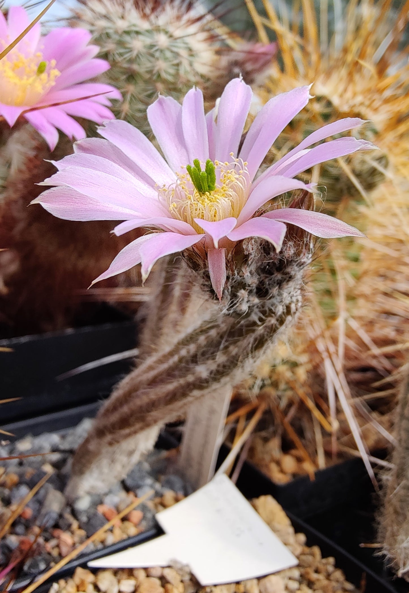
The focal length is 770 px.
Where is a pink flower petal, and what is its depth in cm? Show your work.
Location: (107, 190)
Edge pixels: (57, 172), (166, 213)
Apparent size = √((166 - 57)² + (213 - 172)²) = 116 px
Physical size ≈ 2.5 cm
Distance = focal length × physical size / apparent size = 770 × 2.5 / 116 = 16.6 cm
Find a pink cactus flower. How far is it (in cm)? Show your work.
Location: (197, 178)
Edge pixels: (36, 201), (373, 147)
Apparent size = √((373 - 36)² + (201 - 147)²) = 341 px
Physical size ≈ 7.8 cm
Distance = focal length × physical size / apparent size = 770 × 7.8 / 341 = 17.6 cm
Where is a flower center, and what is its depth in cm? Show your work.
Location: (208, 192)
Edge pixels: (166, 205), (249, 178)
Apparent size = √((249 - 166)² + (205 - 178)²) = 87 px
Physical size ≈ 2.1 cm
Distance = focal length × physical size / apparent size = 770 × 2.1 / 87 = 18.6 cm
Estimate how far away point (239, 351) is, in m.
0.192
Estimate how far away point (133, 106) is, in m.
0.260
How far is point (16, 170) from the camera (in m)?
0.247
